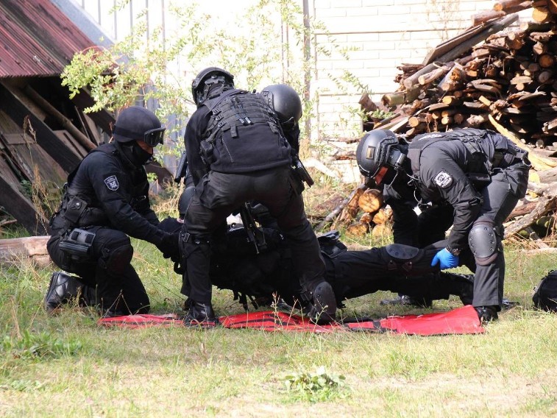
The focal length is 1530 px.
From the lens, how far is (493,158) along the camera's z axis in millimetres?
12202

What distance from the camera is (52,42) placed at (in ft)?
78.4

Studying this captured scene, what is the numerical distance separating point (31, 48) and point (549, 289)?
41.6 ft

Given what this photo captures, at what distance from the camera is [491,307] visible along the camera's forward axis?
1140cm

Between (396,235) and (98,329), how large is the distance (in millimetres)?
3111

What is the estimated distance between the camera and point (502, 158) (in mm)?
12296

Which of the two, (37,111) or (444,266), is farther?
(37,111)

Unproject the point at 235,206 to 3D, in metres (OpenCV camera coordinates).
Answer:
(-0.31, -0.02, 11.14)

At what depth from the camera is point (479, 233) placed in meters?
11.3

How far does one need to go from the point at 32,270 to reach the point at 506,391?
7232 millimetres

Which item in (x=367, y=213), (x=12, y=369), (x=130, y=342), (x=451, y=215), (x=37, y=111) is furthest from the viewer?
(x=37, y=111)

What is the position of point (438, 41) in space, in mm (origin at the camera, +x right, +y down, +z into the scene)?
(2822, -2959, 27121)

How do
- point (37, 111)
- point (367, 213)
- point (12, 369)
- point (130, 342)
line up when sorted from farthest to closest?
1. point (37, 111)
2. point (367, 213)
3. point (130, 342)
4. point (12, 369)

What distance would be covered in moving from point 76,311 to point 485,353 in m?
3.99

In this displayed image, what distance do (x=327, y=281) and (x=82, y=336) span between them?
2.30 m

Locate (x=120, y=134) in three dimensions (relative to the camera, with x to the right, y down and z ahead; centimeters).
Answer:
(-129, -61, 1251)

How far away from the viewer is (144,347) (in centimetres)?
1046

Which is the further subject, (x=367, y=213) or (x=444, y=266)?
(x=367, y=213)

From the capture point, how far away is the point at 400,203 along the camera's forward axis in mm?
13012

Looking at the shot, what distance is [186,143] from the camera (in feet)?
38.3

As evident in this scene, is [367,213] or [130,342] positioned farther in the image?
[367,213]

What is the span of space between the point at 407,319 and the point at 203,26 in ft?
31.7

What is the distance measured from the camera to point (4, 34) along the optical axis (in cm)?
2233
